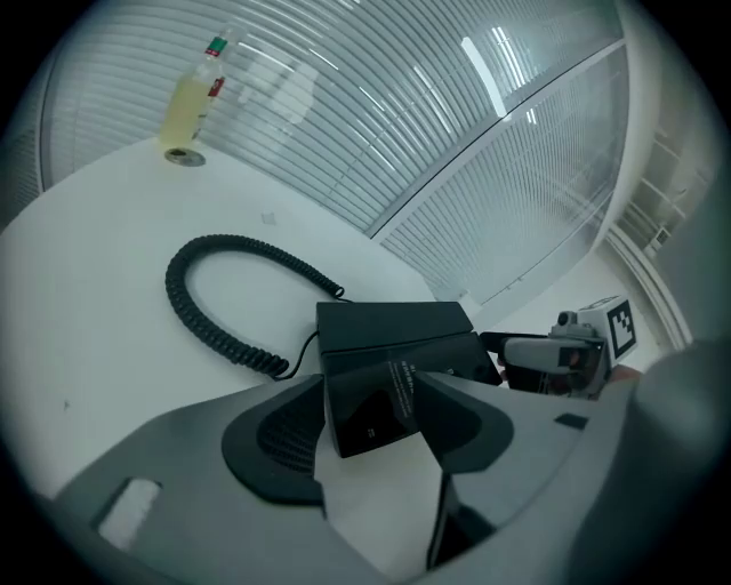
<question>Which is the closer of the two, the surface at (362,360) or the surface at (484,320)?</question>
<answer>surface at (362,360)</answer>
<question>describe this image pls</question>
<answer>A fisheye wrist view shows gripper jaws around a black box-shaped device with a coiled cord on a white table, with a bottle near glass panels with blinds and another gripper-like device with a black-and-white marker on the right.</answer>
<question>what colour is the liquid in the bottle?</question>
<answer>pale yellow</answer>
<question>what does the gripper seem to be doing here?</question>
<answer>gripping or handling a black box-shaped device</answer>
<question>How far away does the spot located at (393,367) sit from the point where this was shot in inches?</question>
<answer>5.2</answer>
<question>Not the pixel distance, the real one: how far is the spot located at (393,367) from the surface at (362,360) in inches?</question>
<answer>1.2</answer>
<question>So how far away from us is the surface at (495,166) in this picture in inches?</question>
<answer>14.8</answer>
